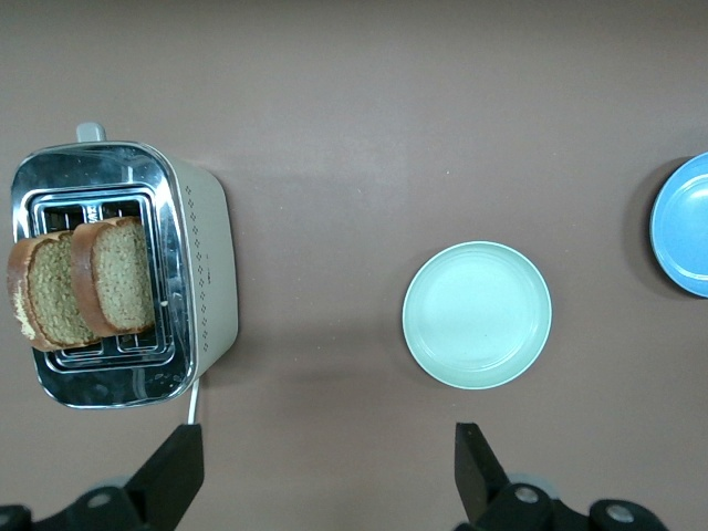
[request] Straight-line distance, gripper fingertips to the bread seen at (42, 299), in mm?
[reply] 322 mm.
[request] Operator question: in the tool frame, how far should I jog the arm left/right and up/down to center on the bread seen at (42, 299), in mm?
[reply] Left: 255 mm, then up: 21 mm.
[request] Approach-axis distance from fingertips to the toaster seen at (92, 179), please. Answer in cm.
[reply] 22.9 cm.
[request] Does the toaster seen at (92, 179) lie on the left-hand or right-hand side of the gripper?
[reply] Left.
